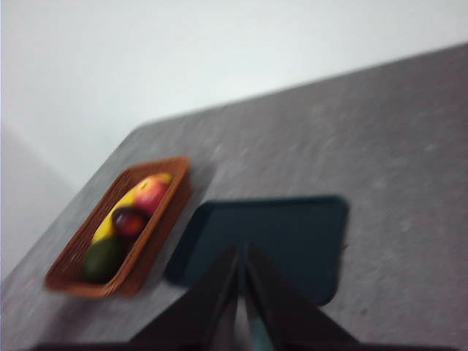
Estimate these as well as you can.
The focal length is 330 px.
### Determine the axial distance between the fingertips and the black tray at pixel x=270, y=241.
Something like 30.0 cm.

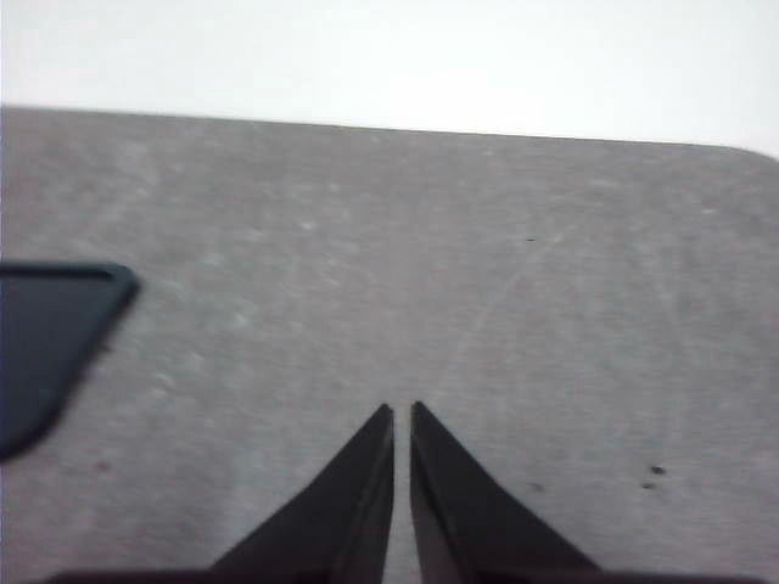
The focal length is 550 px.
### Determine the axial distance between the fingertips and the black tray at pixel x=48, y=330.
Something like 18.6 cm.

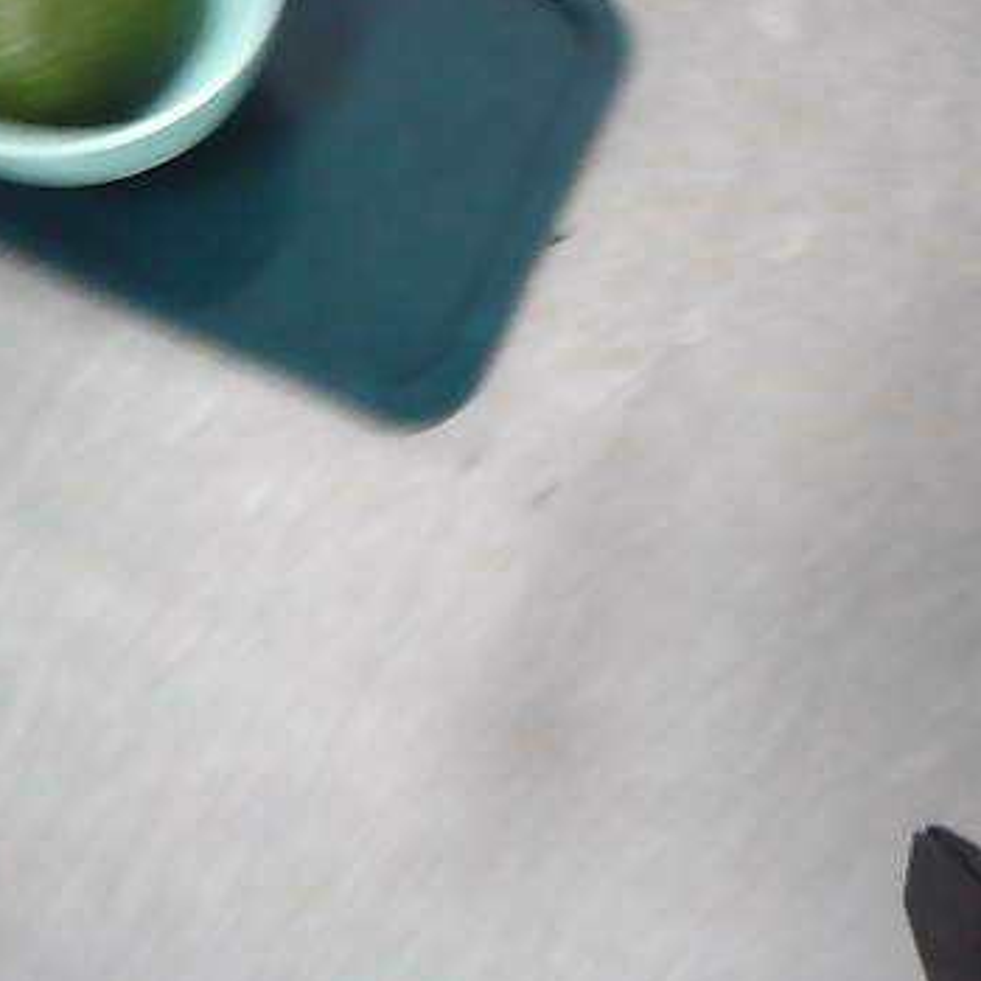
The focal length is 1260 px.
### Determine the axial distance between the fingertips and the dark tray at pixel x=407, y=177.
Something like 30.6 cm.

